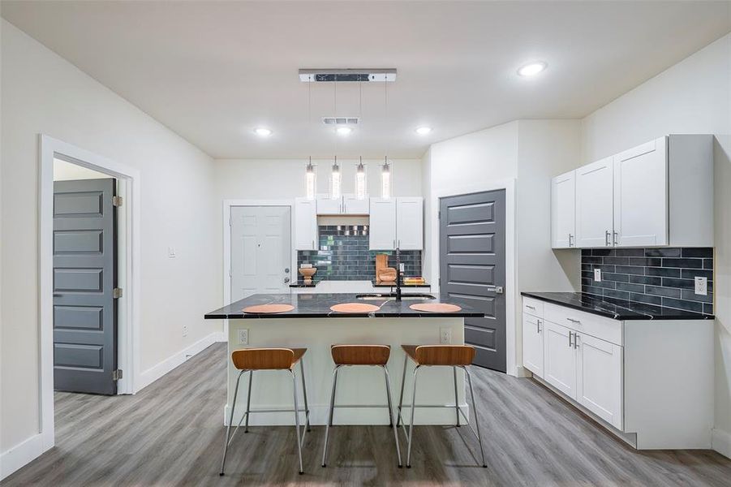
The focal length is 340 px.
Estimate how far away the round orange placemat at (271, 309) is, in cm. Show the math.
Edges: (244, 308), (293, 308)
Real size ≈ 37.4 cm
Size in pixels = 293 - 244 = 49 px
Distance from the camera = focal length · real size / size in pixels = 340 · 37.4 / 49 = 259.5 cm
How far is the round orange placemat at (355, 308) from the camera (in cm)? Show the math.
Edges: (330, 308), (379, 307)
Real size ≈ 37.2 cm
Size in pixels = √((379 - 330)² + (308 - 307)²) = 49 px
Distance from the camera = focal length · real size / size in pixels = 340 · 37.2 / 49 = 258.1 cm
